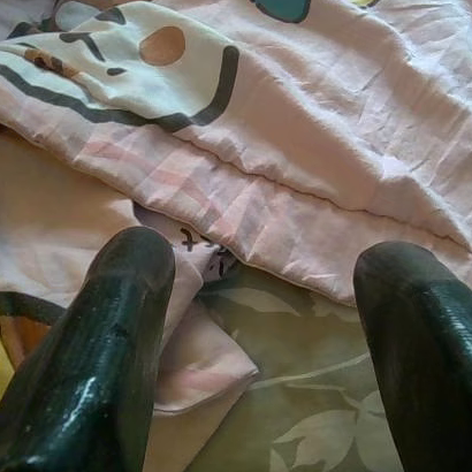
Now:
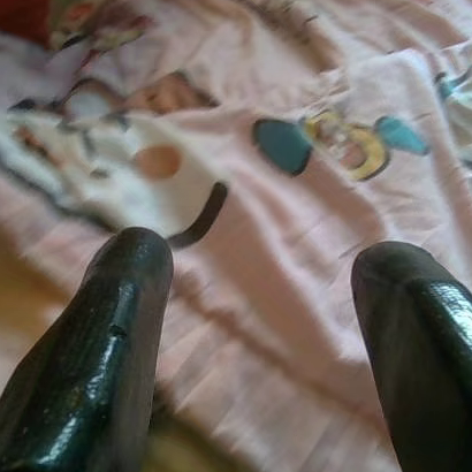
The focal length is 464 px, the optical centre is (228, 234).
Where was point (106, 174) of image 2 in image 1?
[121, 69]
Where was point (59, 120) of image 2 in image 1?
[57, 33]
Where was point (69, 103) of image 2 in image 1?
[59, 14]
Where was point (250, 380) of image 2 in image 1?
[304, 220]
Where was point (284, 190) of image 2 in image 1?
[293, 38]
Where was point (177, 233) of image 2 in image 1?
[203, 108]
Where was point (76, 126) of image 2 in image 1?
[76, 33]
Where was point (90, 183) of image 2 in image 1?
[109, 82]
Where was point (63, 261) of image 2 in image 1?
[111, 157]
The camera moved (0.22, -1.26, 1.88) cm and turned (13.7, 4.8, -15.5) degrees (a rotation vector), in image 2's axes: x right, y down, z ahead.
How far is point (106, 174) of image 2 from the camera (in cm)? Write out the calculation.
Same point in image 1: (121, 69)
Lens distortion: small
Without the rotation = (121, 69) rotated by (-13.7, -4.8, 15.5) degrees = (119, 157)
Disparity in y = 157 − 174 = -17 px
Pixels from centre = 157 − 234 = -77 px
Depth = (focal length × move down − pixels from centre × move ahead) ÷ disparity = (464 × (-1.26) − (-77) × 1.88) ÷ (-17) = (-584.64 − (-144.76)) ÷ (-17) = -439.88 ÷ (-17) = 25.9 cm
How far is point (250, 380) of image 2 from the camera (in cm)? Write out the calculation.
Same point in image 1: (304, 220)
Lens distortion: small
Without the rotation = (304, 220) rotated by (-13.7, -4.8, 15.5) degrees = (252, 347)
Disparity in y = 347 − 380 = -33 px
Pixels from centre = 347 − 234 = 113 px
Depth = (focal length × move down − pixels from centre × move ahead) ÷ disparity = (464 × (-1.26) − 113 × 1.88) ÷ (-33) = (-584.64 − 212.44) ÷ (-33) = -797.08 ÷ (-33) = 24.2 cm
